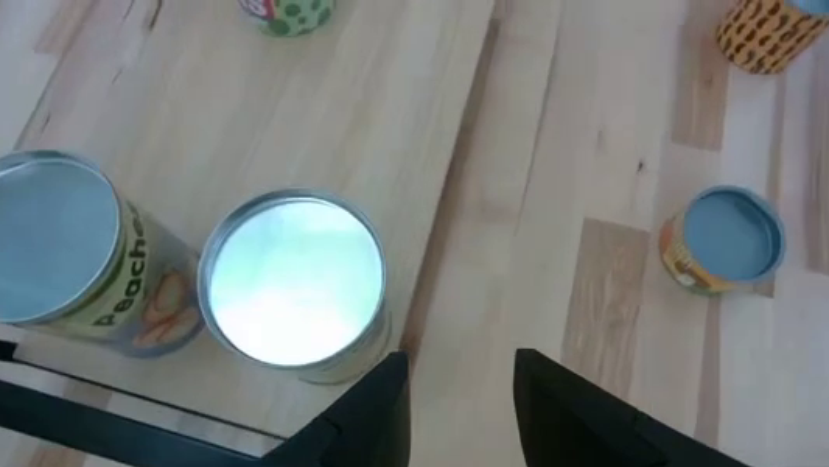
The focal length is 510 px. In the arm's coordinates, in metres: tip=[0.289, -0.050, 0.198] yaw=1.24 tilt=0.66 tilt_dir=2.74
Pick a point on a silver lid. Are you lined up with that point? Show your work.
Silver lid: at (291, 265)
Spot straight below the gripper: (415, 419)
Offset right in the image ≈ -0.052 m
Offset up in the image ≈ 0.048 m
Image right, in the arm's axes = (cos(yaw), sin(yaw)) = (cos(1.24), sin(1.24)) = (0.325, 0.946)
Image up, in the arm's axes = (-sin(yaw), cos(yaw)) = (-0.946, 0.325)
Move = offset right * image right + offset up * image up = -0.052 * (0.325, 0.946) + 0.048 * (-0.946, 0.325) = (-0.062, -0.034) m
Target = tip + move = (0.289, -0.050) + (-0.062, -0.034) = (0.227, -0.084) m
Length of the move = sqrt((-0.062)^2 + (-0.034)^2) = 0.071 m
Lined up (within 0.02 m)? 0.071 >= 0.02, so no
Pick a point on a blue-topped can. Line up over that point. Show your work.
Blue-topped can: at (724, 243)
Spot straight below the gripper: (415, 419)
Offset right in the image ≈ 0.194 m
Offset up in the image ≈ 0.105 m
Image right, in the arm's axes = (cos(yaw), sin(yaw)) = (cos(1.24), sin(1.24)) = (0.325, 0.946)
Image up, in the arm's axes = (-sin(yaw), cos(yaw)) = (-0.946, 0.325)
Move = offset right * image right + offset up * image up = 0.194 * (0.325, 0.946) + 0.105 * (-0.946, 0.325) = (-0.036, 0.218) m
Target = tip + move = (0.289, -0.050) + (-0.036, 0.218) = (0.253, 0.168) m
Length of the move = sqrt((-0.036)^2 + 0.218^2) = 0.221 m
Lined up to begin with (within 0.02 m)? 0.221 >= 0.02, so no
